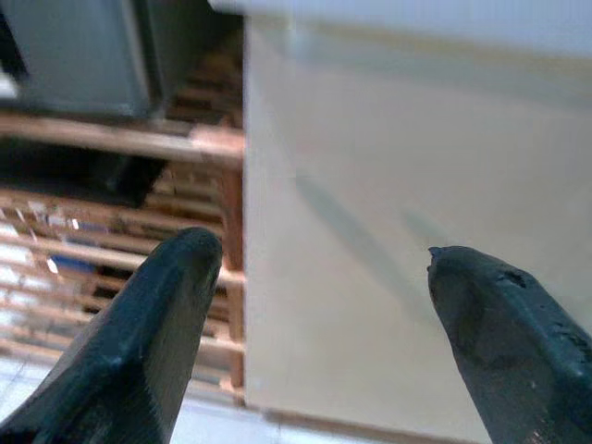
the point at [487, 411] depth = 7.6cm.
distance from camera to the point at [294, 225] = 30.2cm.
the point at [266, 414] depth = 76.3cm.
